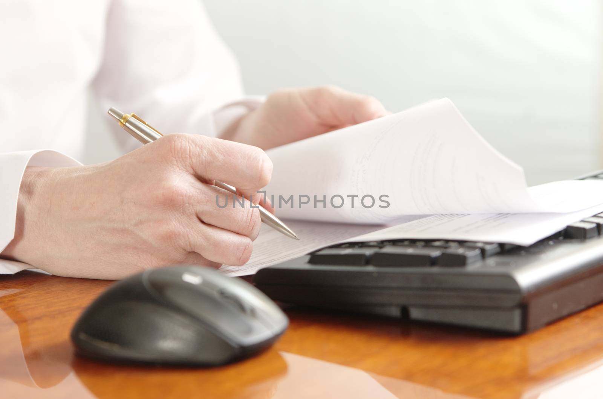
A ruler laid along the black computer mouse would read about 9.0 cm.
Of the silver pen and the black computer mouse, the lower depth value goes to the black computer mouse.
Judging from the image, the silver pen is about 15.4 cm long.
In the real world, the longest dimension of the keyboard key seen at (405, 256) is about 3.3 cm.
